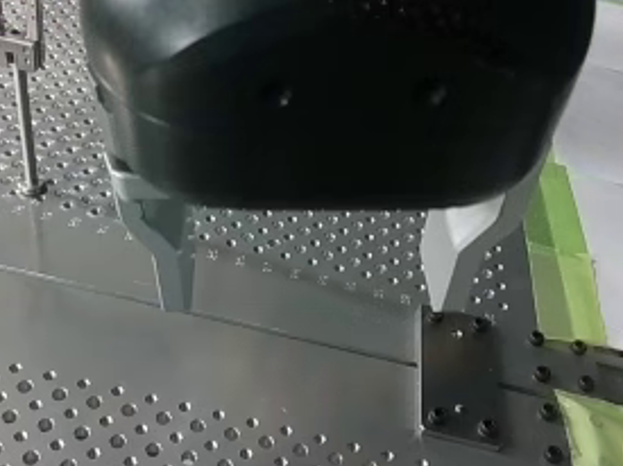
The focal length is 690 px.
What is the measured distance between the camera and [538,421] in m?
0.441

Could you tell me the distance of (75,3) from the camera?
2.254 ft

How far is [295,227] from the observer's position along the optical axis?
520 mm

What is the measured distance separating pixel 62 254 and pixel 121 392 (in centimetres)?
11.5

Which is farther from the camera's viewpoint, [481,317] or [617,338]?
[617,338]

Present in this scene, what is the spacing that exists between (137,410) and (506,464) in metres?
0.219

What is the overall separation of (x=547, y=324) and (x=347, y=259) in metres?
0.149

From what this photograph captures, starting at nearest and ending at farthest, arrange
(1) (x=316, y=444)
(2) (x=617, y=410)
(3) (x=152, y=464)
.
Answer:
(3) (x=152, y=464), (1) (x=316, y=444), (2) (x=617, y=410)

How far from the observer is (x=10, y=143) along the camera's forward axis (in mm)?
522

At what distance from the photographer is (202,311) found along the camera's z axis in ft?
1.457

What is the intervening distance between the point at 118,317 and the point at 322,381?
0.134m

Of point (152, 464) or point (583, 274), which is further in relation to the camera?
point (583, 274)

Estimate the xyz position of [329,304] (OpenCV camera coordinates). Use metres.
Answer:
(0.012, 0.049, 0.472)

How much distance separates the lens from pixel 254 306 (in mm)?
457

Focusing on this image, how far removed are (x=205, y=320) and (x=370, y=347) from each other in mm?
110

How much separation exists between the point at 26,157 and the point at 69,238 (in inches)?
2.55

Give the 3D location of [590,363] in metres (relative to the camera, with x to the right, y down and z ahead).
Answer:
(0.191, 0.090, 0.489)

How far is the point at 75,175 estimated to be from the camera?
20.15 inches

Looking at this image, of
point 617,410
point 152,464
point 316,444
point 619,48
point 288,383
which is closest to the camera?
point 152,464

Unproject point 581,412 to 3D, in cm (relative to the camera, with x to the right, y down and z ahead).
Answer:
(17.1, 11.5, 45.0)

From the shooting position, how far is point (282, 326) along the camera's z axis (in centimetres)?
44.9

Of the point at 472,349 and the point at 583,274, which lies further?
the point at 583,274

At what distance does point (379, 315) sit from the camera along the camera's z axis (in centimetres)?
47.6
